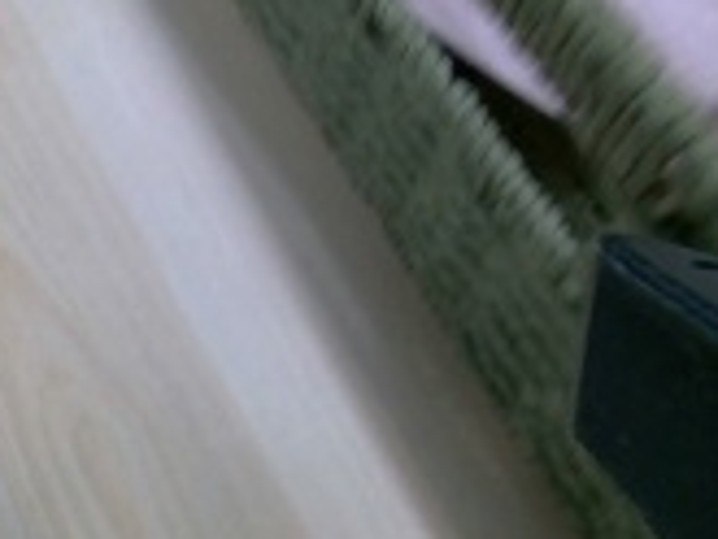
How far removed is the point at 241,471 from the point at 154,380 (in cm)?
3.0

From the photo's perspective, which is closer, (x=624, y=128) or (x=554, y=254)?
(x=624, y=128)

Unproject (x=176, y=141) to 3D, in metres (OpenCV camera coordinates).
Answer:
(-0.048, -0.034, 0.243)

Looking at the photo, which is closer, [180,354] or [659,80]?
[659,80]

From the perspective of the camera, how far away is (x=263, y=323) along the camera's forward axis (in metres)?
0.23

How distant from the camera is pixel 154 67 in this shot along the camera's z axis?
0.25 meters

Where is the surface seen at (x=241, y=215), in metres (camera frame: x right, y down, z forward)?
(-0.030, -0.014, 0.240)

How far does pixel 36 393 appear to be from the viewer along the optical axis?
224 millimetres

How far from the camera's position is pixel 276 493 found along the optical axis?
8.91 inches

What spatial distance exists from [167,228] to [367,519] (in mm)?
85

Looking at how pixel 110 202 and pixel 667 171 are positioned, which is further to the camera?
pixel 110 202

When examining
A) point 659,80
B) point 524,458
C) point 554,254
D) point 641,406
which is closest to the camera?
point 641,406

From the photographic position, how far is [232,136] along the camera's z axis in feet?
0.80

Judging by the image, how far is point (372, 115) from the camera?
209 millimetres

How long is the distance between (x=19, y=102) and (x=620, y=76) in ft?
0.55

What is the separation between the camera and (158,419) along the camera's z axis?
0.743ft

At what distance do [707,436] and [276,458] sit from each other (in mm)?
152

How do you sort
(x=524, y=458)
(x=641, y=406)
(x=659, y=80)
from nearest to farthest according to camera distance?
1. (x=641, y=406)
2. (x=659, y=80)
3. (x=524, y=458)

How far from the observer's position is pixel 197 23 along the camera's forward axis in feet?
0.82

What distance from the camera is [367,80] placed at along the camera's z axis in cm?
20.0

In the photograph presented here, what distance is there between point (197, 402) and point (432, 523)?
2.41 inches

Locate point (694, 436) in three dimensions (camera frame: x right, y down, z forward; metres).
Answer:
(0.028, 0.014, 0.088)

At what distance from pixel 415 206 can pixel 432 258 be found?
0.53 inches
